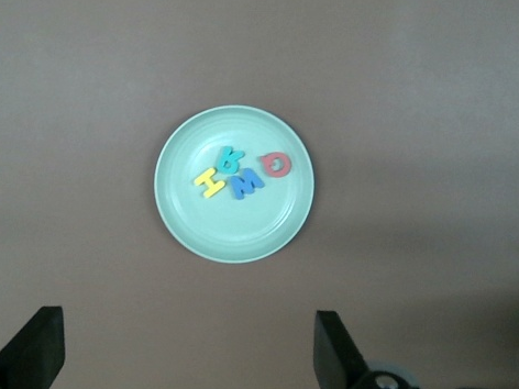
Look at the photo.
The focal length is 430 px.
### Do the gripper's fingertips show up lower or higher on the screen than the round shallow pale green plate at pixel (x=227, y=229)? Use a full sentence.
In the image, the gripper's fingertips appear lower than the round shallow pale green plate at pixel (x=227, y=229).

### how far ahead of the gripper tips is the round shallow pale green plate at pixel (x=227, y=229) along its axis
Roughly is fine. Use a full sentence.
Only counting the approach direction, the round shallow pale green plate at pixel (x=227, y=229) is forward of the fingertip plane by 39 cm.

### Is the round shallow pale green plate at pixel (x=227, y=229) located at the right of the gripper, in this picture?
Yes

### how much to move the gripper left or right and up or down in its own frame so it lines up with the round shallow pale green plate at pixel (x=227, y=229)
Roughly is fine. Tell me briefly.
It's 2 cm right and 5 cm down.

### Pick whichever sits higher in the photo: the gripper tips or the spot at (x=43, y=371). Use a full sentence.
In the photo, the gripper tips appear higher than the spot at (x=43, y=371).

